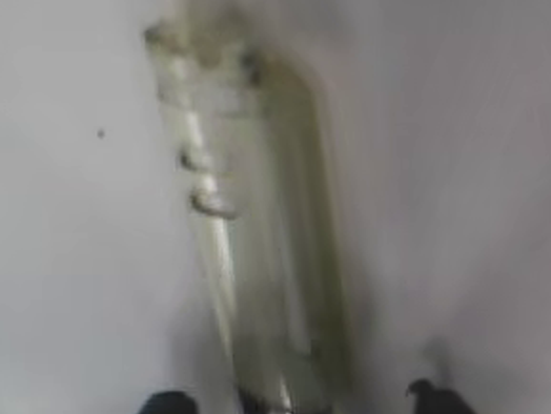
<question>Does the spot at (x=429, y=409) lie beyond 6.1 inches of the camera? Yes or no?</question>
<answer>no</answer>
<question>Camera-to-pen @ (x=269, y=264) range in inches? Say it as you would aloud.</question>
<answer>four inches</answer>
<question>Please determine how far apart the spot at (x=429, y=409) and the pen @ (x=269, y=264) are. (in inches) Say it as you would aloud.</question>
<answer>one inch</answer>
